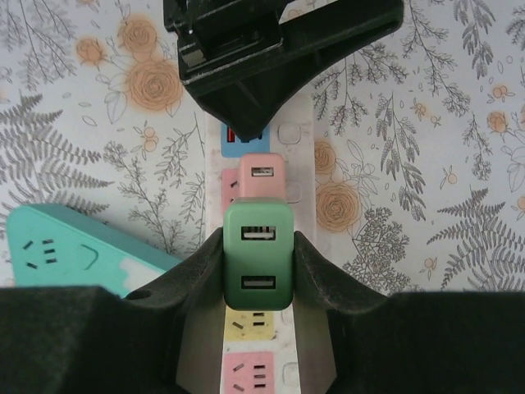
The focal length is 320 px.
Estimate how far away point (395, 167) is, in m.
0.27
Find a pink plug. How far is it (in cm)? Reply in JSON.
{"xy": [261, 170], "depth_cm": 17.1}
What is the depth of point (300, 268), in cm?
9.7
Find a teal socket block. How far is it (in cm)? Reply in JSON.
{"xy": [257, 229], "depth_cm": 11.7}
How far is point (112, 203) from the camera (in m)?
0.25
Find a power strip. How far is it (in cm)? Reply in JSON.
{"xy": [257, 332], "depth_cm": 22.0}
